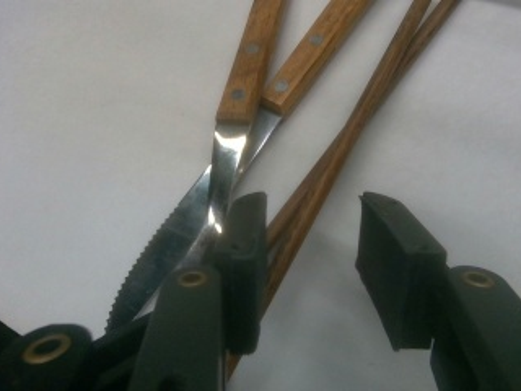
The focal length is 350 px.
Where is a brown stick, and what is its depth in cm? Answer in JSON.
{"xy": [308, 194], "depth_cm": 13.0}
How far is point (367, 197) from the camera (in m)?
0.096
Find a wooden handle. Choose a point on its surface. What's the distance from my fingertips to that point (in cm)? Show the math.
Where the fingertips would meet: pixel (308, 222), depth ≈ 11.2 cm
Wooden handle: pixel (240, 103), depth ≈ 12.7 cm
Forward = object depth - fingertip depth = 12.7 - 11.2 = 1.5 cm
Right of the fingertips ≈ -2.3 cm
Down from the fingertips ≈ -4.2 cm
Total distance = √(forward² + right² + down²) = √(1.5² + (-2.3)² + (-4.2)²) = 5.0 cm
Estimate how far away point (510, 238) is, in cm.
12.0
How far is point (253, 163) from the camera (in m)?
0.142
